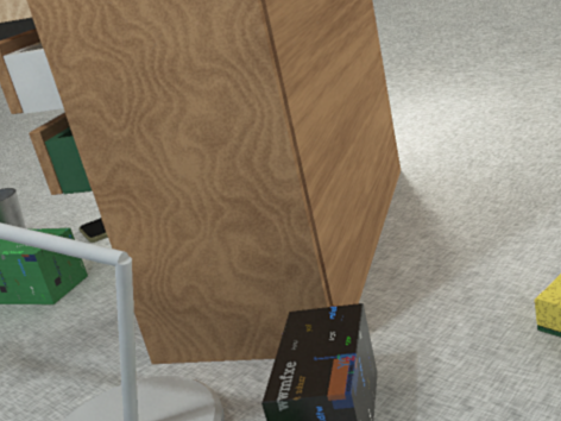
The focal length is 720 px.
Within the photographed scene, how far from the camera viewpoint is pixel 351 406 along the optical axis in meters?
0.533

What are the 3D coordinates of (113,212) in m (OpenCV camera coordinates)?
(-0.155, 0.001, 0.703)

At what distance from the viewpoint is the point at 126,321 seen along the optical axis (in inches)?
22.77

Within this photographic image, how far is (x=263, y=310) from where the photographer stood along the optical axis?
2.319 ft

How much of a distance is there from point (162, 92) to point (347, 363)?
0.909ft

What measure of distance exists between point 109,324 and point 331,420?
40.7cm

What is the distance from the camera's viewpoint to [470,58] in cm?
165.8

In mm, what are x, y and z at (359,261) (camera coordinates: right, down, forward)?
(88, 56, 805)

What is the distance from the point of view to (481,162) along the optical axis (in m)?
1.068

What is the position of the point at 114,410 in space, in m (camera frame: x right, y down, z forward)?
(-0.148, 0.180, 0.684)

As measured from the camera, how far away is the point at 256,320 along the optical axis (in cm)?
71.4

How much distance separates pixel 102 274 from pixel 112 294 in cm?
7.1

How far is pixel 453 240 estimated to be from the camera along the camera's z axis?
86.4 centimetres

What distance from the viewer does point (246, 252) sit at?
2.240ft

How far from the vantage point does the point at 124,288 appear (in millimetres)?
562
